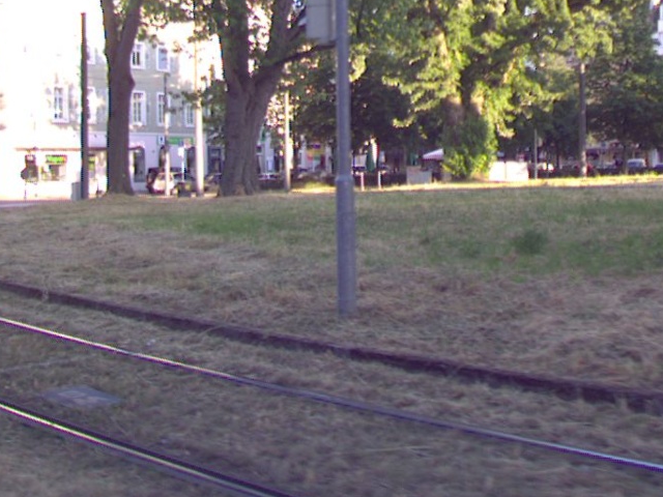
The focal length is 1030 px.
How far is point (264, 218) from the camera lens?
20601 mm

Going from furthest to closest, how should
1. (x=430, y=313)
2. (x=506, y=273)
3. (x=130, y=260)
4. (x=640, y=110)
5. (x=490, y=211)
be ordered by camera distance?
(x=640, y=110) → (x=490, y=211) → (x=130, y=260) → (x=506, y=273) → (x=430, y=313)

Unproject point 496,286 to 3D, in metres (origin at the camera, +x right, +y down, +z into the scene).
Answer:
(1.54, 0.34, 9.57)

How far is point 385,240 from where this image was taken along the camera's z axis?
14.8m

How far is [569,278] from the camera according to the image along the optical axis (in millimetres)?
9698

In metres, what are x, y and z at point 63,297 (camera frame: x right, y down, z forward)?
(-2.88, 0.50, 11.46)

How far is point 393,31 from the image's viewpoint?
25.0 m

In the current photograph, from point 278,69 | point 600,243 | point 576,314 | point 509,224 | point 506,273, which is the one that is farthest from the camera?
point 278,69

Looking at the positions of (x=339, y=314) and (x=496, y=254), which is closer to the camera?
(x=339, y=314)

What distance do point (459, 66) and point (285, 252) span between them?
3919cm

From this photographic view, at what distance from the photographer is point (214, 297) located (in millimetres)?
10012

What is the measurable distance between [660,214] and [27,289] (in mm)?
9367

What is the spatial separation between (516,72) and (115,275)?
137 ft

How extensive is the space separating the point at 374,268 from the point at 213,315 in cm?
246

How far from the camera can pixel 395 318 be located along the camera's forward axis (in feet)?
27.6

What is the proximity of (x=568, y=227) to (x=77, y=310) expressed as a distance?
729cm

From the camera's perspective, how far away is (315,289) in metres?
9.98

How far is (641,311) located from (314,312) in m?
2.72

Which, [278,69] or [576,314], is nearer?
[576,314]

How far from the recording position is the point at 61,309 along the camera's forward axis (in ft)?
36.8

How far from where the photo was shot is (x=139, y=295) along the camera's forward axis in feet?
34.9

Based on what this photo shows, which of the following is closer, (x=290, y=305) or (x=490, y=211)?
(x=290, y=305)

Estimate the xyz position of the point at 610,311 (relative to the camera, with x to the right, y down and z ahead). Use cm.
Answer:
(208, 45, 762)
